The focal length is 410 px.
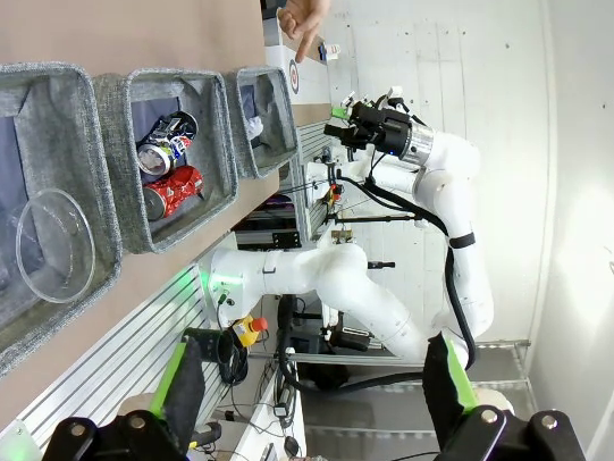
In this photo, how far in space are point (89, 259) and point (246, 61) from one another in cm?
71.1

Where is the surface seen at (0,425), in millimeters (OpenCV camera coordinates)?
(-297, 188, 287)

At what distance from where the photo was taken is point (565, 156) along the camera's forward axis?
308.7 centimetres

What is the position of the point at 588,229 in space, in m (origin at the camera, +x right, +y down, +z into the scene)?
(2.205, -0.022, 2.697)

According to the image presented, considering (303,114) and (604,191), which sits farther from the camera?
(604,191)

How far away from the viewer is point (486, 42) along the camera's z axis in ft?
10.82

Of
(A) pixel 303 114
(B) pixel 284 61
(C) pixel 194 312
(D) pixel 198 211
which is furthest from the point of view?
(A) pixel 303 114

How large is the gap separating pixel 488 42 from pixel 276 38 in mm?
2488

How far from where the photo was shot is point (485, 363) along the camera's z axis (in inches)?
153.10

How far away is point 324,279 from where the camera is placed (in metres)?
0.93

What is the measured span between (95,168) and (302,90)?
6.487 feet

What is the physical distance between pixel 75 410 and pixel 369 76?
368.6cm

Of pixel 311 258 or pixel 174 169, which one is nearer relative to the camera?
pixel 174 169

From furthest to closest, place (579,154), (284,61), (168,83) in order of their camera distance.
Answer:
(579,154), (284,61), (168,83)

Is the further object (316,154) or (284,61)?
(316,154)

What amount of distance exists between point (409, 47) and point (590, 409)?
342.2cm

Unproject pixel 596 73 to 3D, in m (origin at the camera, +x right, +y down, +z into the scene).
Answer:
(2.144, -1.169, 2.344)

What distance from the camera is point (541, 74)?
10.536 feet

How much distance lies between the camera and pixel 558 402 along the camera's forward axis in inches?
114.75

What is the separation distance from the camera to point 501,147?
354.0cm

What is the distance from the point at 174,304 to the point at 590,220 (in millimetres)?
3066

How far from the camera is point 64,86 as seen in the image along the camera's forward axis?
331 millimetres

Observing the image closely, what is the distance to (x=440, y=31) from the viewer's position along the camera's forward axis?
337.3 centimetres
